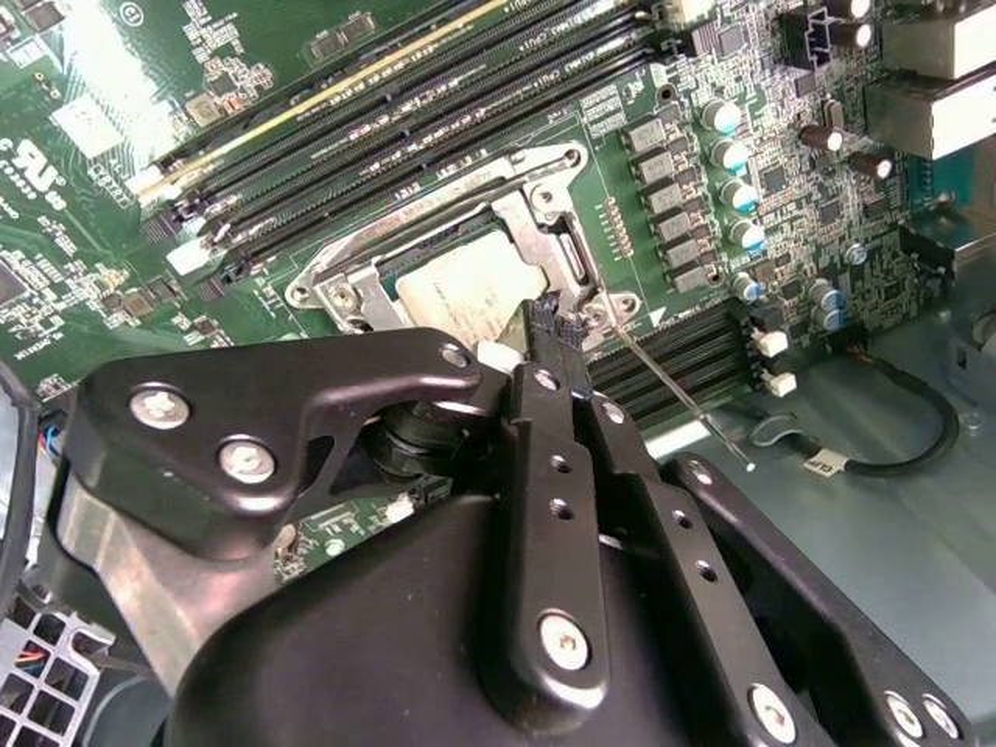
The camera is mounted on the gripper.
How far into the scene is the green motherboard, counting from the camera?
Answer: Depth: 165mm.
